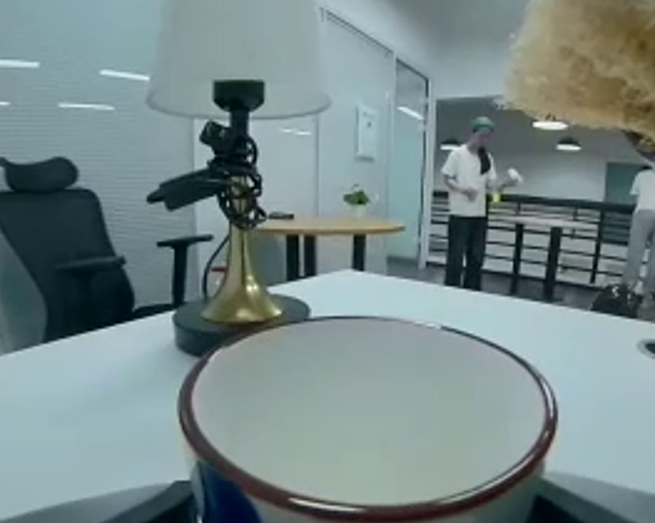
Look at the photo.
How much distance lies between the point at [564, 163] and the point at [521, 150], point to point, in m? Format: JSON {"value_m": 0.63}
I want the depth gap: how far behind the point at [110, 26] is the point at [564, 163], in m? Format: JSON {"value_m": 2.96}
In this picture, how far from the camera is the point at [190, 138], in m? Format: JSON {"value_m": 2.07}
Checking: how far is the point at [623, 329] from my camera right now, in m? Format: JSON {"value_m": 0.35}
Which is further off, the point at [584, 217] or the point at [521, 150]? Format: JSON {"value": "point at [521, 150]"}
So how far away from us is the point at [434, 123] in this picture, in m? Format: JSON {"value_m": 4.43}
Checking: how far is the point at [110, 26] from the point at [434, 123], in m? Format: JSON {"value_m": 3.73}
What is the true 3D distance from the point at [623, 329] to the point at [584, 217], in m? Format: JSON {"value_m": 4.54}
